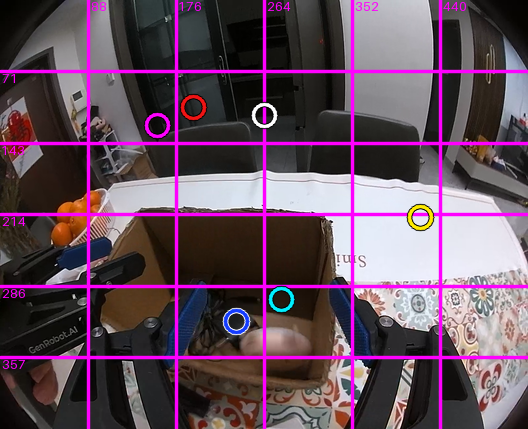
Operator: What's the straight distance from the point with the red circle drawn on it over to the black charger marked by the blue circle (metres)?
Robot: Best guess: 1.512 metres.
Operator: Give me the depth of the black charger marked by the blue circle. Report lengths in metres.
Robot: 0.246 metres or so.
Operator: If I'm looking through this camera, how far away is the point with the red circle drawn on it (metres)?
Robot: Around 1.246 metres.
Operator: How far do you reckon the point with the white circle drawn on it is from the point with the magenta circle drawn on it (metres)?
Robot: It comes to 1.913 metres.
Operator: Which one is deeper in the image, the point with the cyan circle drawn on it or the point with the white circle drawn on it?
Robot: That's the point with the white circle drawn on it.
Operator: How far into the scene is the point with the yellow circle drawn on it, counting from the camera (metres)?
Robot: Its depth is about 0.353 metres.
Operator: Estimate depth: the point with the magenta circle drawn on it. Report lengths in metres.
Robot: About 1.365 metres.
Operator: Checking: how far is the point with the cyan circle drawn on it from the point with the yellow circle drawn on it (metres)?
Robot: About 0.348 metres apart.
